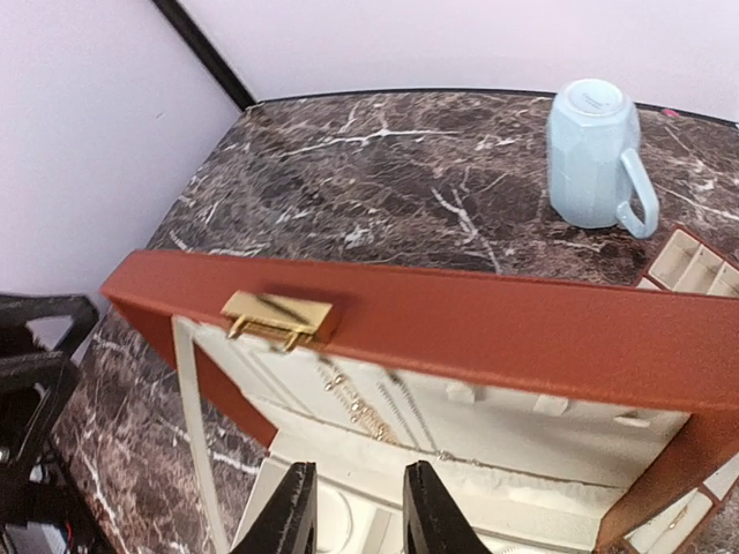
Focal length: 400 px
Which side of centre would the light-blue mug appear on in a copy of this photo wrongly mirrored left-to-right twice, left or right?
A. left
B. right
Answer: B.
Is the list [the light-blue mug, the gold clasp] already sorted by image x from smallest to largest, with x growing rightward?
A. no
B. yes
Answer: A.
If you index the photo as a matrix with rows counted from the top, does the light-blue mug sit in a later row than the gold clasp?
A. yes
B. no
Answer: B.
